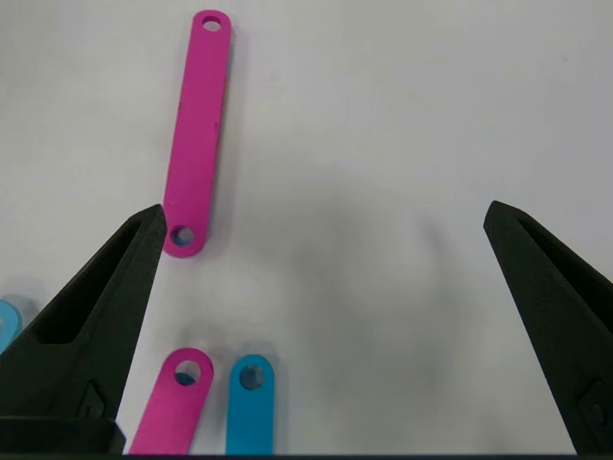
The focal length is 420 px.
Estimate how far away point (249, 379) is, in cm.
17.2
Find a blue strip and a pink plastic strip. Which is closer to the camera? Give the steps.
Blue strip: pixel (249, 419), depth ~ 16.2 cm
Pink plastic strip: pixel (190, 177), depth ~ 18.4 cm
Compare the depths: 16.2 < 18.4
Answer: blue strip
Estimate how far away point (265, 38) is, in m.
0.231
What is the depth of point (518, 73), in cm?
25.6
